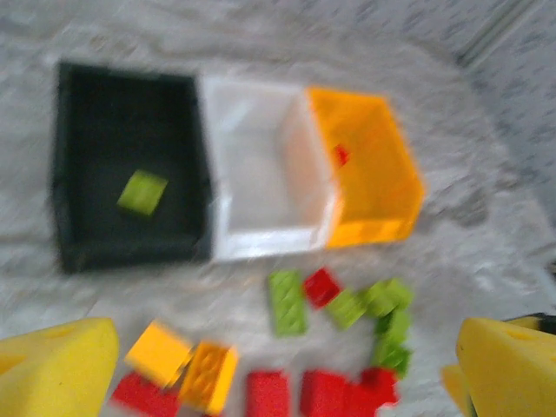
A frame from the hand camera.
Prompt: If the items were listed from top to bottom as they appear in the image, would the orange-yellow plastic lego brick at (x=207, y=382) come before the green brick at (x=284, y=282)?
Response: No

Prompt: Someone meant to say 'the left one' of the green lego at (x=143, y=191) and the green brick at (x=284, y=282), as the camera sees them, but said 'the right one' by mistake. Which did they intend, the green lego at (x=143, y=191) or the green brick at (x=284, y=282)?
Response: The green lego

Prompt: Which way should the camera turn, left or right, for the green lego at (x=143, y=191) to still be visible after whatever is at the centre of the current view has left the frame?
Response: Left

